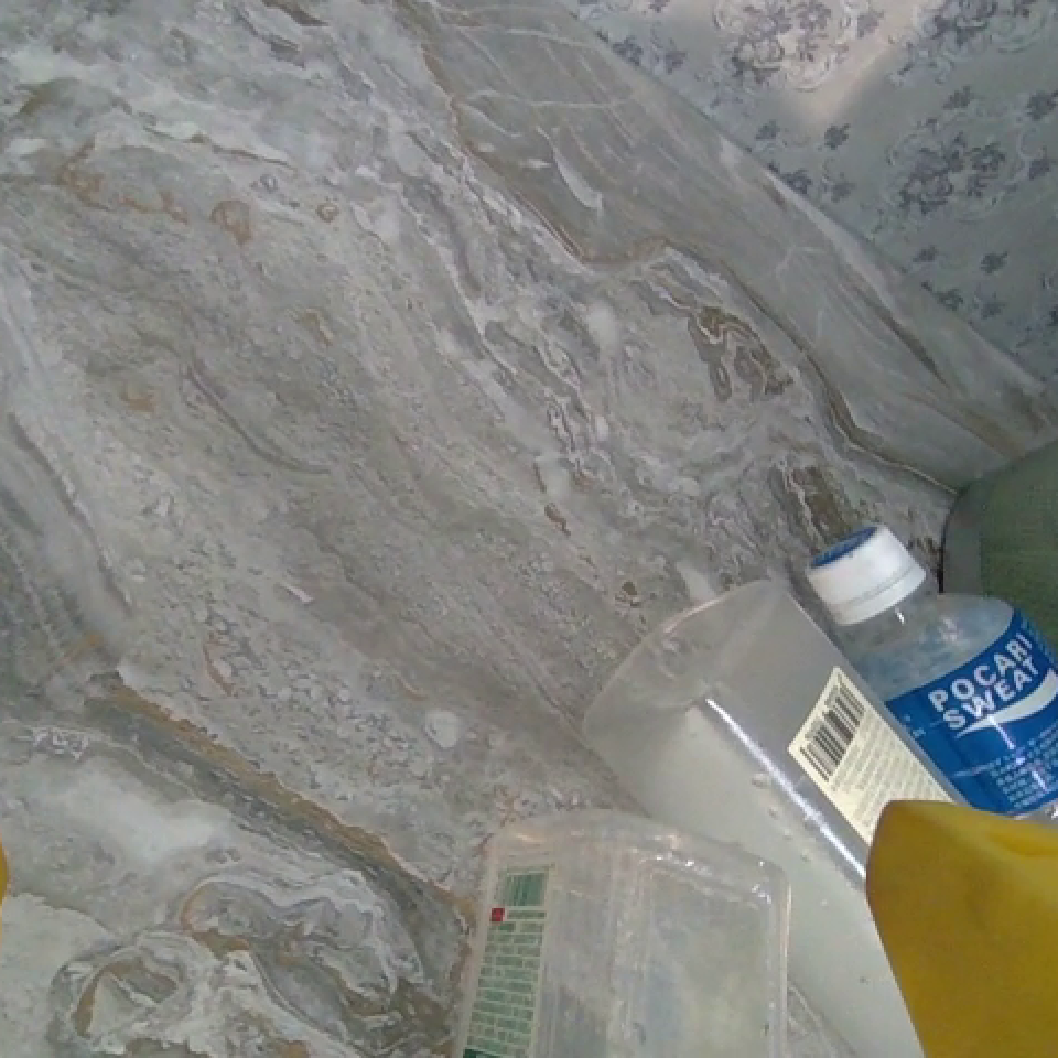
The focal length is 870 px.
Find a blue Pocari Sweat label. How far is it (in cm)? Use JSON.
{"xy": [1008, 726], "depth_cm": 25.0}
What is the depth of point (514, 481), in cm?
27.8
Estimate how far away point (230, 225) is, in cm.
26.7
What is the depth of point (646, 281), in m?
0.348
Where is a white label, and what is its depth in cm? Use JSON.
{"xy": [856, 759], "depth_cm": 21.4}
